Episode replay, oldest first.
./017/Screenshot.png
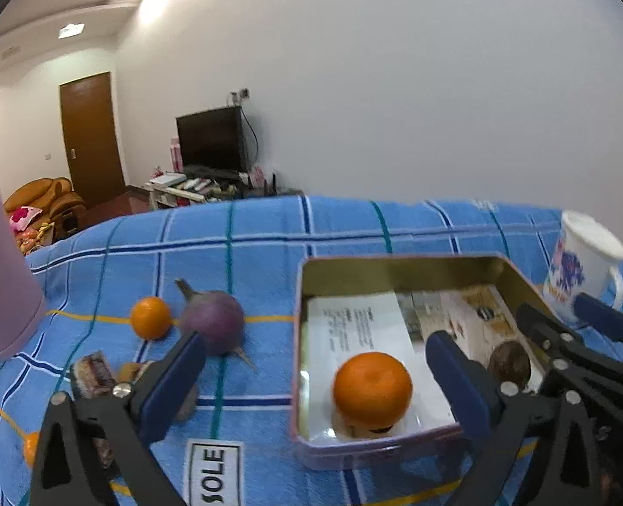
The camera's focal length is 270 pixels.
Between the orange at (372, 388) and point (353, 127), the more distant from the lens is point (353, 127).
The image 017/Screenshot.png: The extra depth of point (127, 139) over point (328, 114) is 1.6 meters.
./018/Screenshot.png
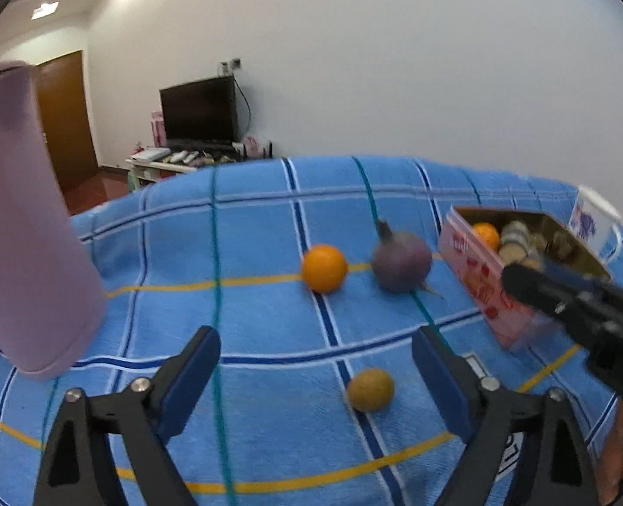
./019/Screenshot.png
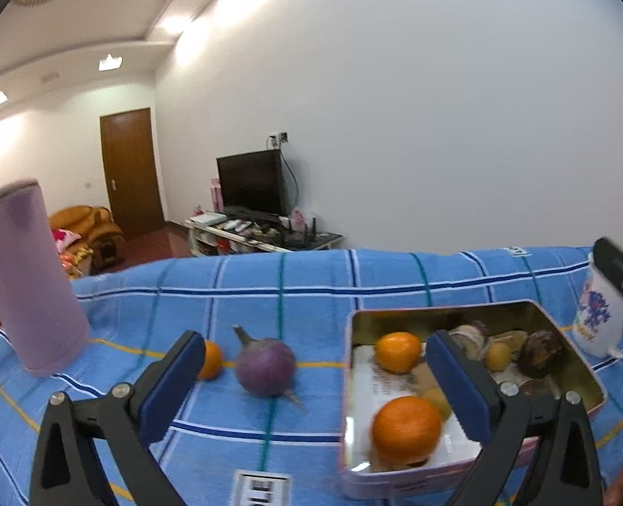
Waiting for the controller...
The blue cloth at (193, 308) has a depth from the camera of 0.3 meters.
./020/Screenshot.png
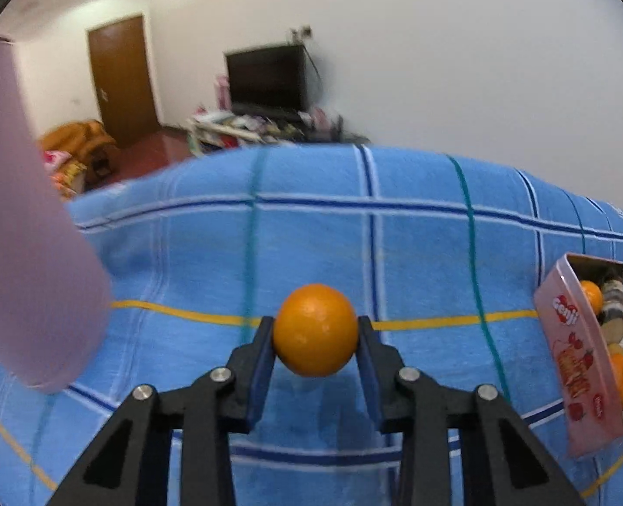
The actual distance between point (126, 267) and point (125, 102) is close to 4.1 meters.
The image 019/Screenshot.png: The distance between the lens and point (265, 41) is 1.5 meters.
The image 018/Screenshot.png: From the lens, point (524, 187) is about 0.3 meters away.
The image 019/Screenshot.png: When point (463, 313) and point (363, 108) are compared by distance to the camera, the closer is point (463, 313).
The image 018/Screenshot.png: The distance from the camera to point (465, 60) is 0.8 meters.
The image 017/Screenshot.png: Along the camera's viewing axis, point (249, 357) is 0.2 meters out.
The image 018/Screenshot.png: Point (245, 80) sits 1.4 meters from the camera.
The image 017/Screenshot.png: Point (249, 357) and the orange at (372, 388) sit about 0.1 meters from each other.
